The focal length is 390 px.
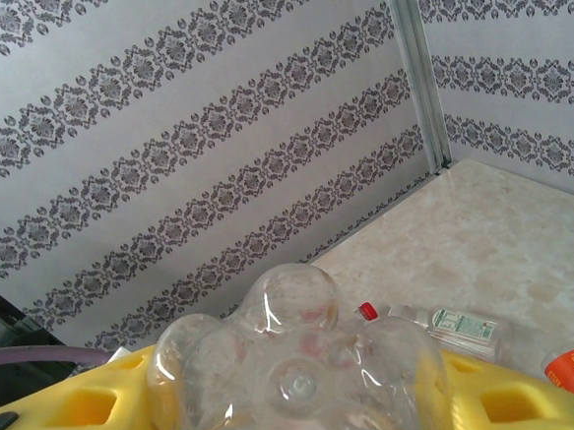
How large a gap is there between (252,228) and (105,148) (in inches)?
12.46

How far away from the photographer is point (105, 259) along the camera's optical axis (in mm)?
711

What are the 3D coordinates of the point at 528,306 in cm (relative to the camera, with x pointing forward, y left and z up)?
(54.8, -34.8, -13.2)

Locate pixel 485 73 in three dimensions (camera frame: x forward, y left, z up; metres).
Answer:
(0.690, -0.356, 0.253)

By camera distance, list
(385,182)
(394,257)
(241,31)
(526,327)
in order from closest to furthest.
(526,327), (241,31), (394,257), (385,182)

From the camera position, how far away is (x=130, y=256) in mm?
727

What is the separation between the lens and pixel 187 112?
671mm

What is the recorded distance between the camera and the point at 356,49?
0.75m

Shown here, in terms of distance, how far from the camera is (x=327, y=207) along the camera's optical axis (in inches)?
34.17

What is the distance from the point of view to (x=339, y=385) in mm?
72

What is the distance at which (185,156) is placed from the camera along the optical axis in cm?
69.9

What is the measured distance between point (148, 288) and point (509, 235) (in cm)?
67.6

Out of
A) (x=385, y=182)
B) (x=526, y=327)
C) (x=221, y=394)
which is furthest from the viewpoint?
(x=385, y=182)

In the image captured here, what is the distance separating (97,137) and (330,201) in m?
0.48

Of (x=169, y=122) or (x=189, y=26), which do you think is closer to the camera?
(x=189, y=26)

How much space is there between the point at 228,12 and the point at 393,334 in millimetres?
671

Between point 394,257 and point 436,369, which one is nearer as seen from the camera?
point 436,369

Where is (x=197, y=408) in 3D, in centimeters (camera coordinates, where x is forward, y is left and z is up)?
(7.0, 1.7, -3.6)

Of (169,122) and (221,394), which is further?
(169,122)

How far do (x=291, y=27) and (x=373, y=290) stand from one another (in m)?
0.49

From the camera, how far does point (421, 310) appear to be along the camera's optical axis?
1.999 ft

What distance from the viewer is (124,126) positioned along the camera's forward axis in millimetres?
640

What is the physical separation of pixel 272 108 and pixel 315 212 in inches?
9.81
